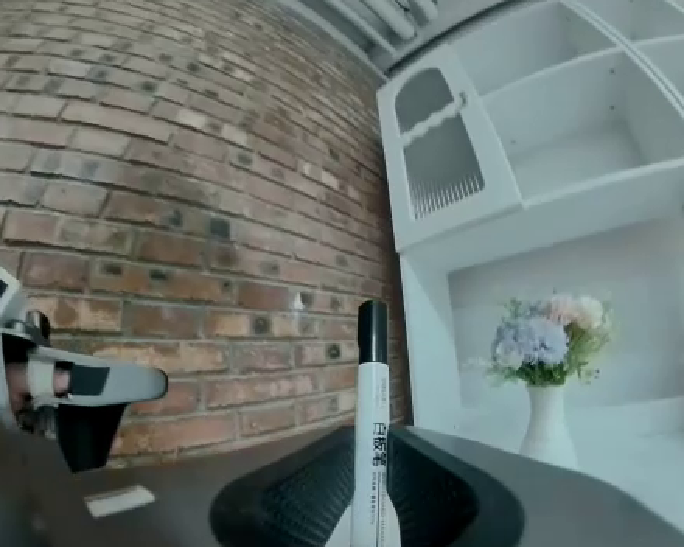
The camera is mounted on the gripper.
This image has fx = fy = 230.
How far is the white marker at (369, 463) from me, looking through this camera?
The depth is 8.4 cm.
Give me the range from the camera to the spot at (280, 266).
49.7 cm from the camera.
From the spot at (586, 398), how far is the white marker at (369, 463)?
Somewhere around 68.3 cm.
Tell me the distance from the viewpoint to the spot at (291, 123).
Maybe 62.7 cm.
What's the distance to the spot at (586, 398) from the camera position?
The camera is 34.1 cm from the spot at (586, 398).
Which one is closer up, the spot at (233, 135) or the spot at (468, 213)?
The spot at (468, 213) is in front.
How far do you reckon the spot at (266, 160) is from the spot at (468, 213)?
About 46.6 cm, straight-line.
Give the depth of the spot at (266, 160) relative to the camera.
54.2 cm from the camera.
